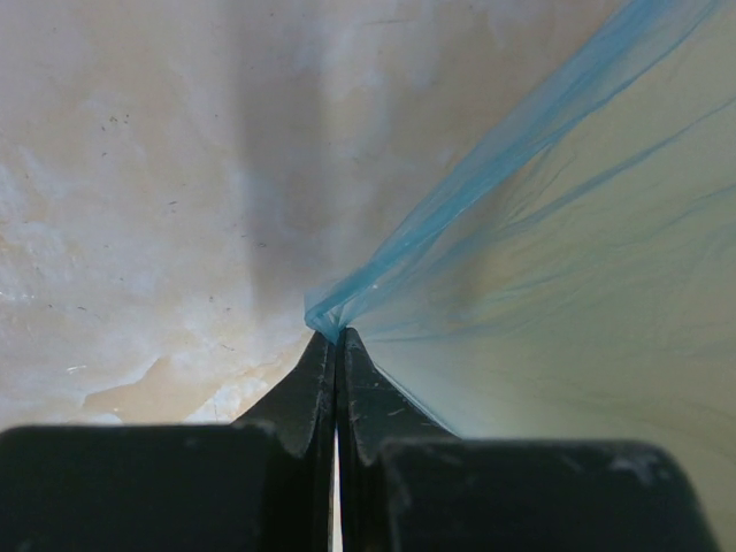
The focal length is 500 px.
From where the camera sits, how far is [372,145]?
14.6 centimetres

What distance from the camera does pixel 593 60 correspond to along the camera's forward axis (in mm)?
159

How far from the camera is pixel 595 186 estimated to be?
0.593 feet

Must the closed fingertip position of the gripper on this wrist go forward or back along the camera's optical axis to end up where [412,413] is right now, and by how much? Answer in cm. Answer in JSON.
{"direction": "back", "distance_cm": 6.4}

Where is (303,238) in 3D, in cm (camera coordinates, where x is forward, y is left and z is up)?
(15.3, 2.0, 1.2)

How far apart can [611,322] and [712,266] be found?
4.7 centimetres

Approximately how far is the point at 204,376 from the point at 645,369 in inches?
7.50

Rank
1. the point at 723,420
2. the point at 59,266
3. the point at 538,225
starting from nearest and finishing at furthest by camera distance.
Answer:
the point at 59,266 < the point at 538,225 < the point at 723,420

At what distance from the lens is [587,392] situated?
22.7 cm

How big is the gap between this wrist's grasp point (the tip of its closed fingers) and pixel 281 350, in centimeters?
3.0

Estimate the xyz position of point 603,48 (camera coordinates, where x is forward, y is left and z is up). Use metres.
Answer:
(0.159, -0.073, 0.071)

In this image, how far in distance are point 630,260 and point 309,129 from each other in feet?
0.457

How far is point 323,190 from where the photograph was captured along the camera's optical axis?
0.485 feet

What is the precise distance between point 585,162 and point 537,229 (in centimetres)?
2.7

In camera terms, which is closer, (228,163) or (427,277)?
(228,163)

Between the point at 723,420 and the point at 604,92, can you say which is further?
the point at 723,420

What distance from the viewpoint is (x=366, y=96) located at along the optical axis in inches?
5.47

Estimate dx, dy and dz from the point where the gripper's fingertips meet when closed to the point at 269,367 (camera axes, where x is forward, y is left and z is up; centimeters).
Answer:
(2.3, 2.5, -1.3)

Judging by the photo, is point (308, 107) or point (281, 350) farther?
point (281, 350)

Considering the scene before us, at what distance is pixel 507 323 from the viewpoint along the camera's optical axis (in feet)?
0.648

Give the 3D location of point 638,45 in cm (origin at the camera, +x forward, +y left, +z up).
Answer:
(16.1, -8.5, 7.3)

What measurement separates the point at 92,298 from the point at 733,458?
0.943 feet

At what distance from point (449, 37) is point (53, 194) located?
0.114 metres

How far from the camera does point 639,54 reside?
163 mm

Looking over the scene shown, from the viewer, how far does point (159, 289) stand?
14.3 cm

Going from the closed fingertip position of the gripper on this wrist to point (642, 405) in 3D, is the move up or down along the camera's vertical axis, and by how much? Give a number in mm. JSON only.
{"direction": "down", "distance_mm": 41}

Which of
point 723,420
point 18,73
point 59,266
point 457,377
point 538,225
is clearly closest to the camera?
point 18,73
